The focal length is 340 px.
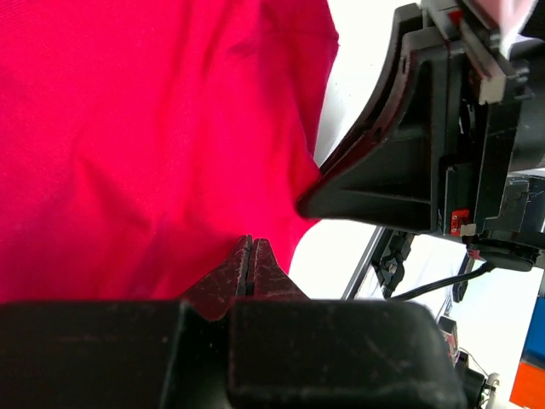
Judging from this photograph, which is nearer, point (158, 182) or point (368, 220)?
point (158, 182)

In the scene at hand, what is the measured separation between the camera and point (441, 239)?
0.574m

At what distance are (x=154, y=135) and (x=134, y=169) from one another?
0.61 inches

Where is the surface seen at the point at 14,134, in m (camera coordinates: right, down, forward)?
(-0.075, -0.022, 0.099)

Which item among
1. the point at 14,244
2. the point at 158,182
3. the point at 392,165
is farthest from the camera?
the point at 392,165

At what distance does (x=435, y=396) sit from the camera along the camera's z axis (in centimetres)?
2.9

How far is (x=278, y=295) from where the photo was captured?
0.276ft

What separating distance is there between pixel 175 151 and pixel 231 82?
1.88 inches

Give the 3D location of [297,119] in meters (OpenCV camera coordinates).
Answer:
(0.019, -0.052, 0.198)

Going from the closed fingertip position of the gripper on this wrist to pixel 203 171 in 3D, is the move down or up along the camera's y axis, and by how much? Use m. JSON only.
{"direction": "up", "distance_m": 0.034}

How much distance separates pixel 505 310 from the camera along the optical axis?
170.4cm

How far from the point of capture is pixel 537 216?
0.297 meters

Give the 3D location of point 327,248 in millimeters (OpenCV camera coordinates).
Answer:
(50, 33, 270)

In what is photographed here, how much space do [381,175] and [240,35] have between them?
98 mm

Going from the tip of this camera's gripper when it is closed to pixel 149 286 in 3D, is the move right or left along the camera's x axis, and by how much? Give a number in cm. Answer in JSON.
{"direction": "left", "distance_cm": 4.5}

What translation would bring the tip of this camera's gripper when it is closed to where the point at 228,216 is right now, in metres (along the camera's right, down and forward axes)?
(-0.014, -0.012, 0.021)

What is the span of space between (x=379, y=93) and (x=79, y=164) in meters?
0.138

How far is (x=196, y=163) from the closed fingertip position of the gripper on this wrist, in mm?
46

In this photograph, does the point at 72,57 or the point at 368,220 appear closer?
the point at 72,57

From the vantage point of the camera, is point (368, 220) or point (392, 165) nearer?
point (392, 165)

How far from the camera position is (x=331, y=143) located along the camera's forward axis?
242 millimetres

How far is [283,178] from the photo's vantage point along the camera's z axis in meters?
0.199

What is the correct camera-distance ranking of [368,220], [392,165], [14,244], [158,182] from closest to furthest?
[14,244] → [158,182] → [392,165] → [368,220]

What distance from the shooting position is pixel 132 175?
12.8cm

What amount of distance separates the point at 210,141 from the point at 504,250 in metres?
0.300

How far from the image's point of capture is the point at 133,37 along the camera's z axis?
0.120m

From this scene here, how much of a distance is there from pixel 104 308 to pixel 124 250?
10.2cm
